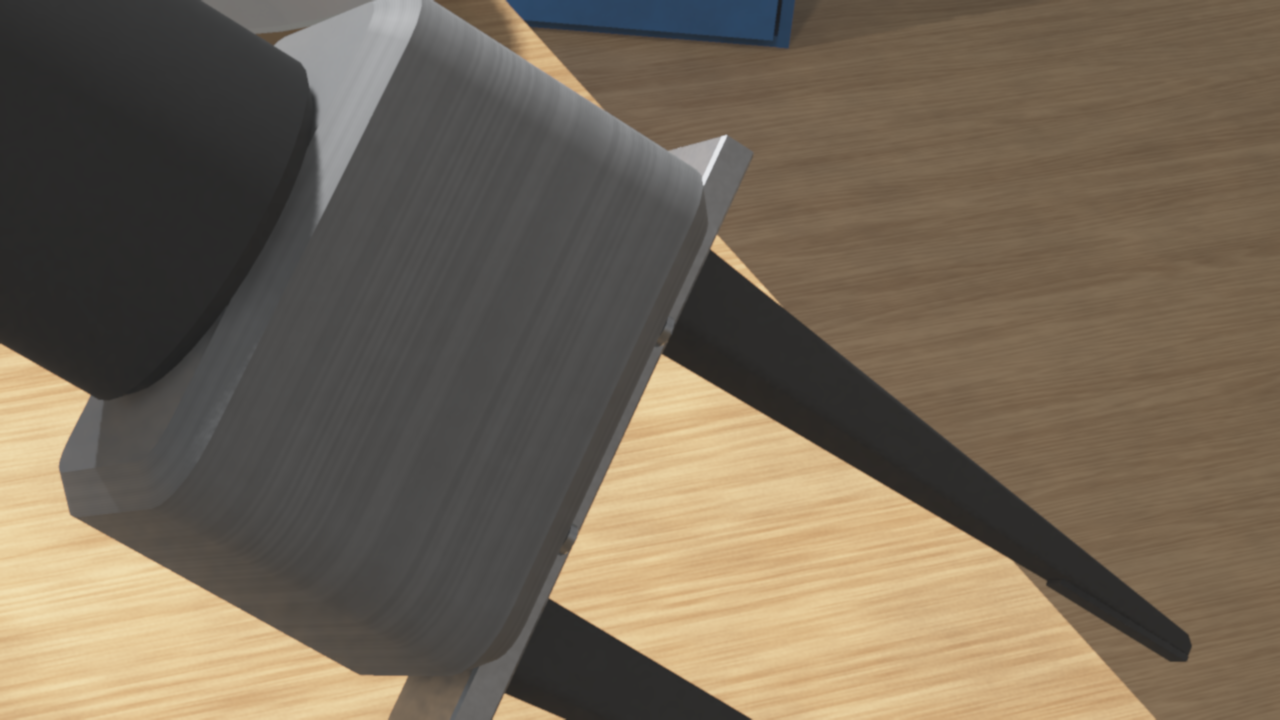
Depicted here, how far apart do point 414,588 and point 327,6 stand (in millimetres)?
575

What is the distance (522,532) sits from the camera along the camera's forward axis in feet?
1.680

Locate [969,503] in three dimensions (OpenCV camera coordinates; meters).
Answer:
(0.051, 0.022, 0.570)

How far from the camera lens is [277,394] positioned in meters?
0.497

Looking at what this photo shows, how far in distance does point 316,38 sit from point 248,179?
0.043 metres

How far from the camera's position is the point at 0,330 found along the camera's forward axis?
504mm

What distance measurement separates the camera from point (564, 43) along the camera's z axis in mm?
3013

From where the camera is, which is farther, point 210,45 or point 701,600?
point 701,600

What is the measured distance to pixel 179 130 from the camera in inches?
19.38

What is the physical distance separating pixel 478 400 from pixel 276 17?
1.847 ft

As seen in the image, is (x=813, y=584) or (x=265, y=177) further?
(x=813, y=584)

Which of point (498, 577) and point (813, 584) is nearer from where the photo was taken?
point (498, 577)

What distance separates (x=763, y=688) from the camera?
2.676 ft

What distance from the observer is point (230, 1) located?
1.063 metres

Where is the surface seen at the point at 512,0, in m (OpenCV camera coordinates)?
(-0.104, -0.294, 3.005)

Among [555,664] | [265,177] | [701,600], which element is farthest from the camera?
[701,600]

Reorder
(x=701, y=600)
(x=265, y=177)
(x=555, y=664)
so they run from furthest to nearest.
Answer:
(x=701, y=600), (x=555, y=664), (x=265, y=177)

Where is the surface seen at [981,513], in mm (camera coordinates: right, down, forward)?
(53, 24, 571)

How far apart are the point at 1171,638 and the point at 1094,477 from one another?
1962 millimetres

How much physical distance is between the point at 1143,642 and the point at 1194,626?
6.018 ft

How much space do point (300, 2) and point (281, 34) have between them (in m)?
0.101

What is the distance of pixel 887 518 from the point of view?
34.54 inches

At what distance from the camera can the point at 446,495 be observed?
507 millimetres
